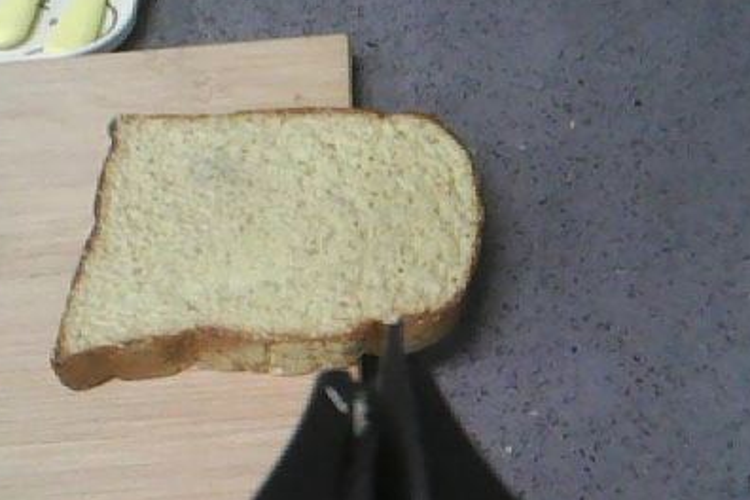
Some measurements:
Prompt: Moving forward 38 cm along where it's aimed, does the hand stay short of the bread?
Response: No.

Prompt: Left or right of the gripper: the bread?
Response: The bread lies to the gripper's left.

